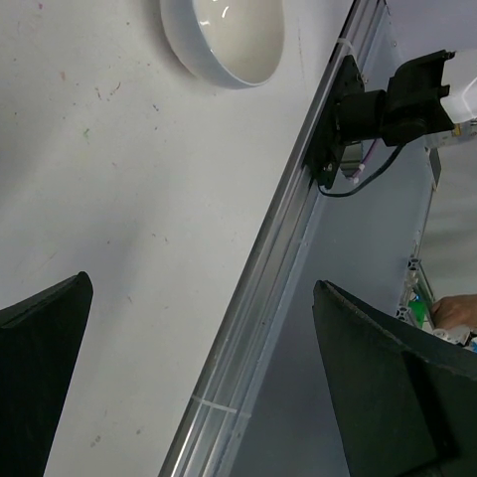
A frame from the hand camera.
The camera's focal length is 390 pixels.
Input: How far to the left or right of where the gripper is pointing is the white bowl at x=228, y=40? (in centimeters)
Output: Right: 1.3 cm
Input: Would a 50 cm advance of the TCP along its approach vector fall short of the white bowl? Answer yes or no.
Output: No
